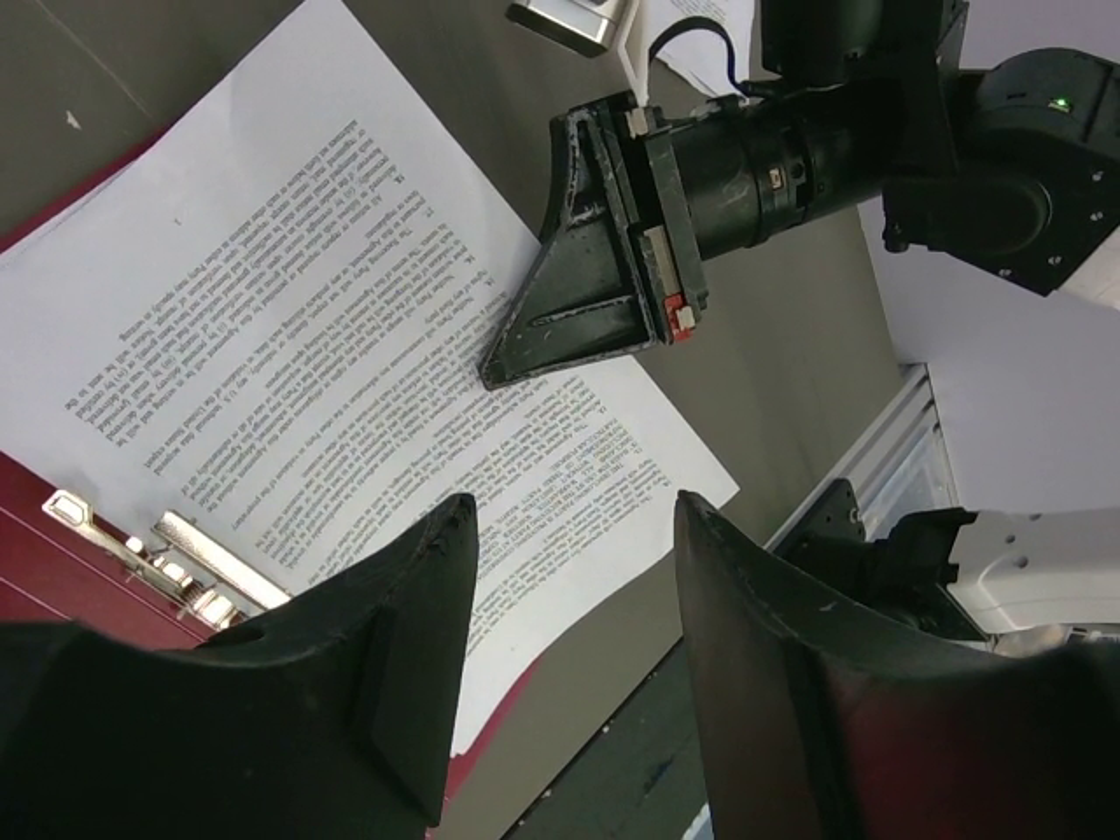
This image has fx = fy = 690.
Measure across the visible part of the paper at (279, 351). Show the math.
Real size: about 30.7 cm
Opposite edges: (126, 172), (538, 655)
Size in pixels = sqrt((538 - 126)^2 + (655 - 172)^2) = 635 px
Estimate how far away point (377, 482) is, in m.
0.331
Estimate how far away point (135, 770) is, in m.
0.041
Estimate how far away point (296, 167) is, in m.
0.291
